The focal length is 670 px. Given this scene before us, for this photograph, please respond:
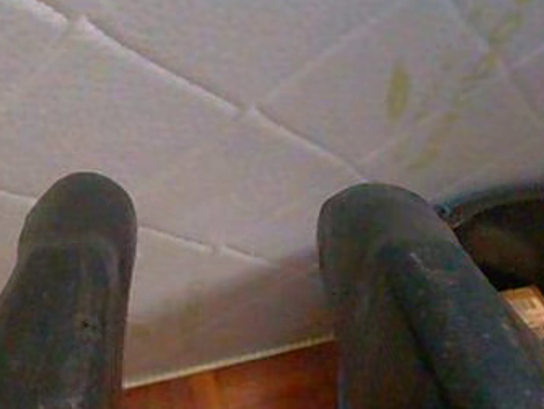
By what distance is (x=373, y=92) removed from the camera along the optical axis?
14.13 inches

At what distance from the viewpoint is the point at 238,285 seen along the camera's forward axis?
52.8 centimetres

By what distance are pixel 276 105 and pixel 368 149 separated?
9.1 centimetres

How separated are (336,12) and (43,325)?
25.9cm

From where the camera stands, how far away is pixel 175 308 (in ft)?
1.741

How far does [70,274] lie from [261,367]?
2.237 ft

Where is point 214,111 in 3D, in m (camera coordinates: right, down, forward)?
(-0.029, -0.046, 0.326)

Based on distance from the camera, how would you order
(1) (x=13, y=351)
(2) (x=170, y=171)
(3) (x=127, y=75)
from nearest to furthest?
(1) (x=13, y=351)
(3) (x=127, y=75)
(2) (x=170, y=171)

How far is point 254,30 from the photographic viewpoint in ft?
0.941

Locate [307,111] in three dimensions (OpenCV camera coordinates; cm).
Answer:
(1.8, -4.9, 35.4)

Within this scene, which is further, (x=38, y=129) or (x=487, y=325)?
(x=38, y=129)

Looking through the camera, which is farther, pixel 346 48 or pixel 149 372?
pixel 149 372

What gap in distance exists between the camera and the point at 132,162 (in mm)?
340

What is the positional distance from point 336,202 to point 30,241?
4.6cm

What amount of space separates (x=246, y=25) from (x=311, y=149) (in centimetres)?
11.9

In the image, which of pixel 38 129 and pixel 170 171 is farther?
pixel 170 171

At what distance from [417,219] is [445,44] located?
281 mm

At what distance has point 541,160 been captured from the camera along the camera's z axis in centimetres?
50.7

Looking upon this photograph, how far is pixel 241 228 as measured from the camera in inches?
17.54

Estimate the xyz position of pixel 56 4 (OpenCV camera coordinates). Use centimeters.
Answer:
(-8.2, -7.6, 23.8)

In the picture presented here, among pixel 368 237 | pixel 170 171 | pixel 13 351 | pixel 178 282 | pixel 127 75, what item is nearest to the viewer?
pixel 13 351

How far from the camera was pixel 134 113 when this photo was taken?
0.307 meters

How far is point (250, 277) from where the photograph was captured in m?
0.521
